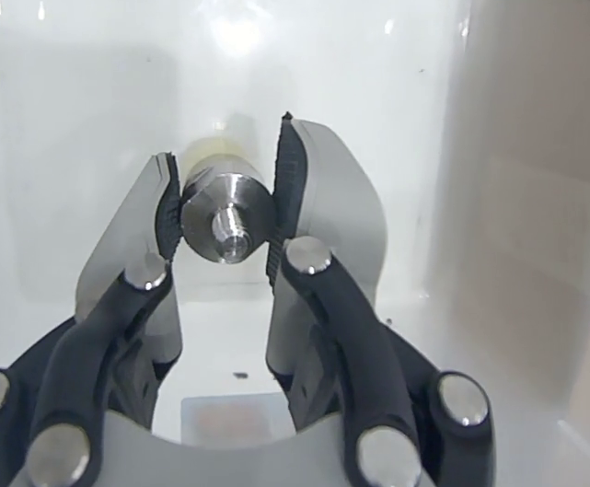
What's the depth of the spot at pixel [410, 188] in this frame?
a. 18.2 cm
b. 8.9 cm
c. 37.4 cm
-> a.
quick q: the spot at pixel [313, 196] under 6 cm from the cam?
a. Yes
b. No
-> b.
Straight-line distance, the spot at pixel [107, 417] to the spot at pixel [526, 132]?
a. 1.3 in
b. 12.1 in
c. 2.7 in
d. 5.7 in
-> d.
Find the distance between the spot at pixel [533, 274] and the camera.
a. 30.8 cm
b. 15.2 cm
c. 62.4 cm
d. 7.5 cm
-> b.
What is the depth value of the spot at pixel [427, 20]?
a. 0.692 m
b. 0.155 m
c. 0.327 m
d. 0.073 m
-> b.
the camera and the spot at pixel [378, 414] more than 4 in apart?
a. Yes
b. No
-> b.
